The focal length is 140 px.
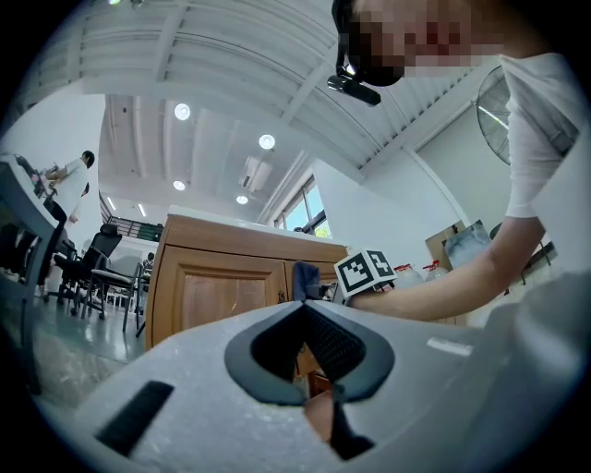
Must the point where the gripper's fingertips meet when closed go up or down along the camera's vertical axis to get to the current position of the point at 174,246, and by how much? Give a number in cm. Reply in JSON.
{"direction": "up", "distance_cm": 3.0}

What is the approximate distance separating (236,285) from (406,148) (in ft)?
10.621

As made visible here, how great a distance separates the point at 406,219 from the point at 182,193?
27.518ft

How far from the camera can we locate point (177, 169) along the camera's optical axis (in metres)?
4.686

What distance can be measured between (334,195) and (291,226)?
8.573 feet

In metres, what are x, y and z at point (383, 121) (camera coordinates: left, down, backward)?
(-1.481, -1.987, -1.820)

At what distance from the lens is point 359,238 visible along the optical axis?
106.87 inches

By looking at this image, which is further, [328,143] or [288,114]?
[328,143]

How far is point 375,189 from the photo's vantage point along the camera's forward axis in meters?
2.525

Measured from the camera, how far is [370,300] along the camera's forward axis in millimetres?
203

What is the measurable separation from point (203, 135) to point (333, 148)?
491.0 cm

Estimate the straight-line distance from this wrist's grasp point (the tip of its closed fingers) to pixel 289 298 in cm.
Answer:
23.3

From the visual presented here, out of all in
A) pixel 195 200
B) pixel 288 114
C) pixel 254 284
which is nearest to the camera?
pixel 254 284

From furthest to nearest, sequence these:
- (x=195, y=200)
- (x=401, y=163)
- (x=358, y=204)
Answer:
(x=195, y=200) > (x=358, y=204) > (x=401, y=163)

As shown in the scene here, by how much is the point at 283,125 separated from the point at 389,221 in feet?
7.630

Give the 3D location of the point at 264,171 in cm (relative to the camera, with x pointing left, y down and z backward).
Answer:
(139.9, -255.5, -526.6)

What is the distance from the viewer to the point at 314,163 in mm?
4381

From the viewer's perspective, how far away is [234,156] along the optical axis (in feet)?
16.117

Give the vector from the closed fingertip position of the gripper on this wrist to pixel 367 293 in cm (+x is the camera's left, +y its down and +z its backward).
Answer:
(-10.6, 4.6, -10.2)

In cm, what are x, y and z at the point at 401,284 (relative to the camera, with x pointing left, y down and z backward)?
(-103.5, 50.5, -118.8)

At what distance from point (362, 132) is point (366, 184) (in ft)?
3.456

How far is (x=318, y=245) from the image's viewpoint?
459 millimetres

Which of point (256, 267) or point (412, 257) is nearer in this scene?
point (256, 267)

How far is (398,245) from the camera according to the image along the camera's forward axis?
2053mm

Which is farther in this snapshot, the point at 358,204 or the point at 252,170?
the point at 252,170

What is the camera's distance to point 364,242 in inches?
102.96

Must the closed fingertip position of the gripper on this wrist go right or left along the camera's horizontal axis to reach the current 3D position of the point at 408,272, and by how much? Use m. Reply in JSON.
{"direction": "right", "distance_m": 1.092}
